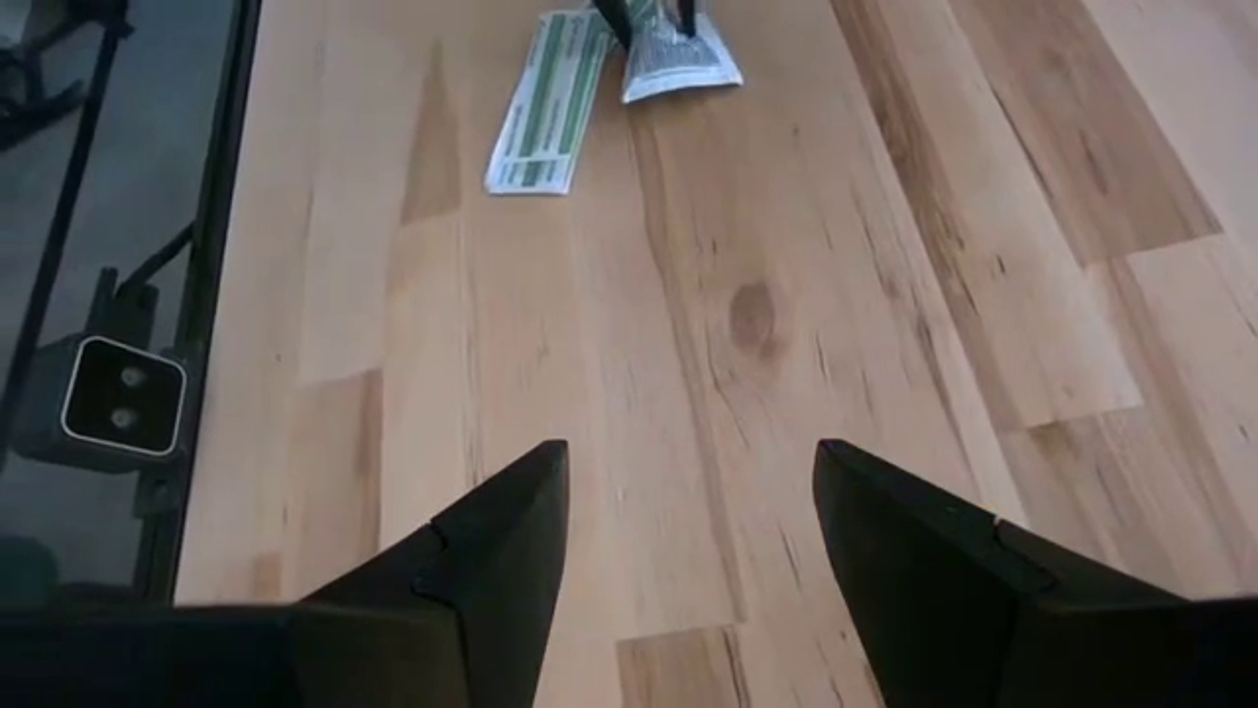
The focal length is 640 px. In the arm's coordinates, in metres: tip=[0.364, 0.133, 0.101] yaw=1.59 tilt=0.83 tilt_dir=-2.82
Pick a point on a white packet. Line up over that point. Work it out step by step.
White packet: at (675, 61)
Where the gripper would land: (779, 541)
Gap right in the picture ~ -0.027 m
Gap up in the picture ~ 0.204 m
Picture right, in the arm's axes = (cos(yaw), sin(yaw)) = (cos(1.59), sin(1.59)) = (-0.019, 1.000)
Picture up, in the arm's axes = (-sin(yaw), cos(yaw)) = (-1.000, -0.019)
Move = gap right * picture right + gap up * picture up = -0.027 * (-0.019, 1.000) + 0.204 * (-1.000, -0.019) = (-0.203, -0.031) m
Goal = tip + move = (0.364, 0.133) + (-0.203, -0.031) = (0.161, 0.102) m
Distance to move = sqrt((-0.203)**2 + (-0.031)**2) = 0.205 m
Already lined up (within 0.02 m)? 0.205 >= 0.02, so no
